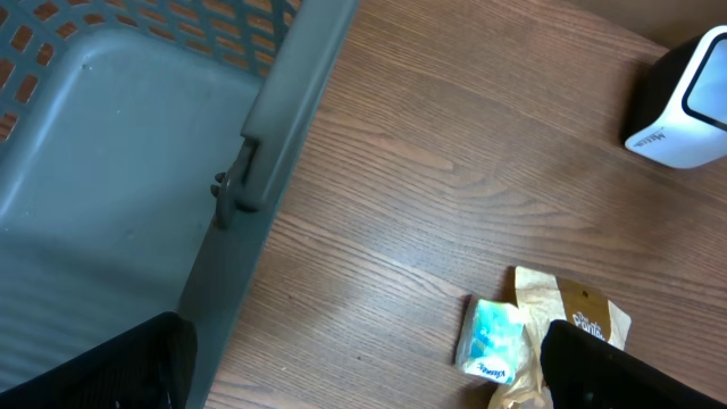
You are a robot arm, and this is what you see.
Is the grey basket at <140, 78> or the teal packet at <489, 348> nearer my end effector? Tell me briefly.
closer: the teal packet

